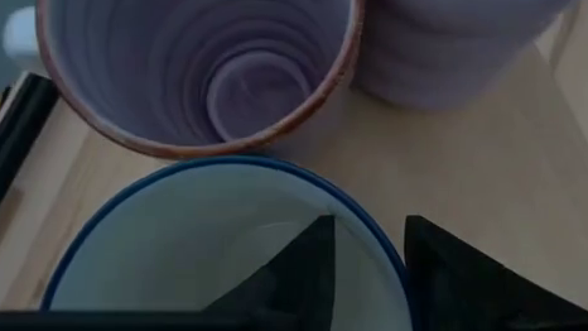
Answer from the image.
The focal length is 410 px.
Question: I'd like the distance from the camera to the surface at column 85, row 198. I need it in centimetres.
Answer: 36.2

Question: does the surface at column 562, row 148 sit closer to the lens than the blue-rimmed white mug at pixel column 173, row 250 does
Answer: no

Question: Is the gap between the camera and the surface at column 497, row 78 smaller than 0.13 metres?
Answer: no

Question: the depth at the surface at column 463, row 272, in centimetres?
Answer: 7.0

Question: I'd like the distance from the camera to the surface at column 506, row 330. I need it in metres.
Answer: 0.053

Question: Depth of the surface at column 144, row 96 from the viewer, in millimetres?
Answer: 146

